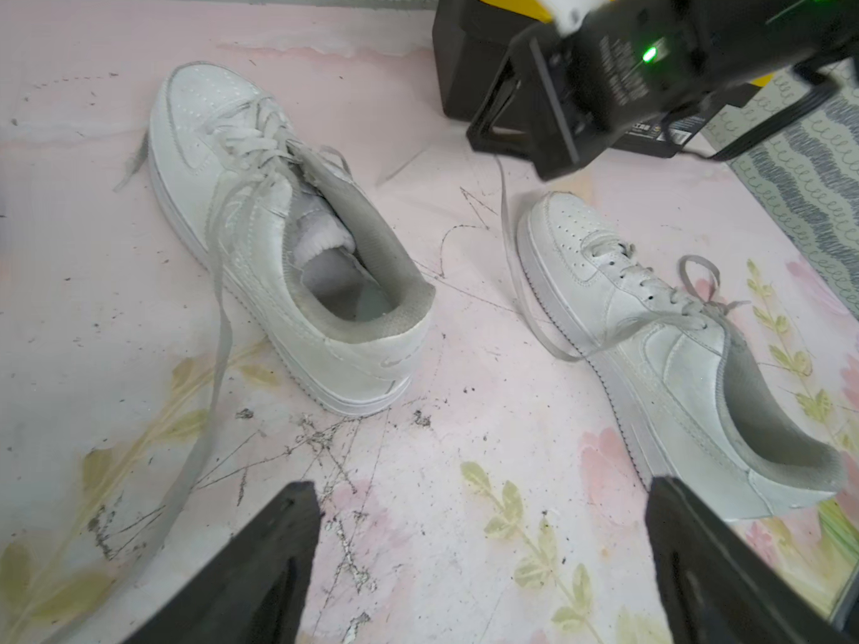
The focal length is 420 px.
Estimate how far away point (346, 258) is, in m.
0.274
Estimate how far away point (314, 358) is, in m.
0.226
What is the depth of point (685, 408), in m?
0.283
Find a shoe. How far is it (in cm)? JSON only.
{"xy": [705, 425], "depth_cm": 27.4}
